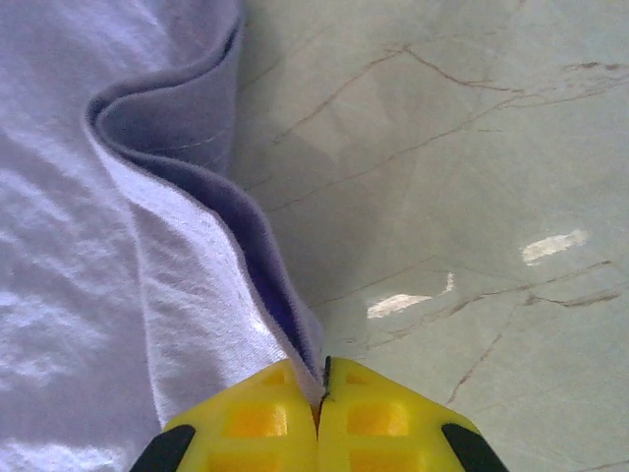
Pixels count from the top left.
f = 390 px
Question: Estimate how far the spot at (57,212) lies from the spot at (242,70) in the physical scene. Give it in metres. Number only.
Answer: 0.084

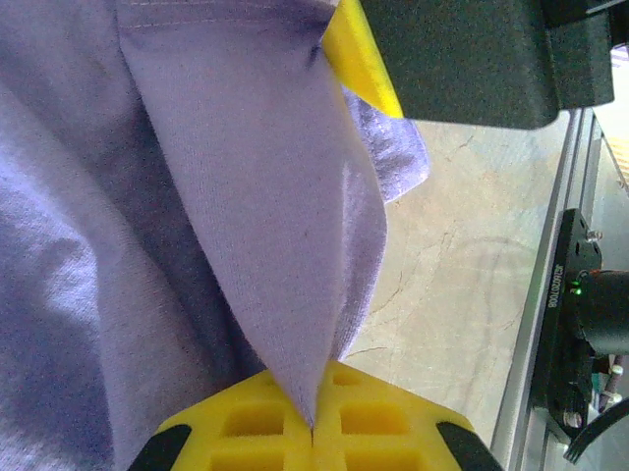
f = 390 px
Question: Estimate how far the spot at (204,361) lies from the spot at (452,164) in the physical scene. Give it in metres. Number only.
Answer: 0.194

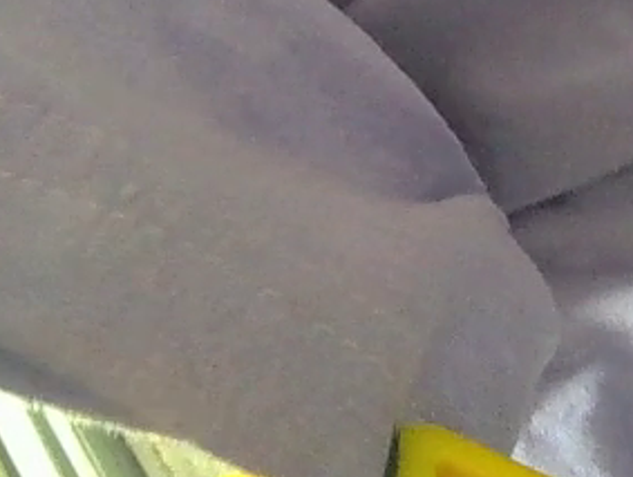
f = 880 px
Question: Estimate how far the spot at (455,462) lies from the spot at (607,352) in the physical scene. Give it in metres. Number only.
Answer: 0.093

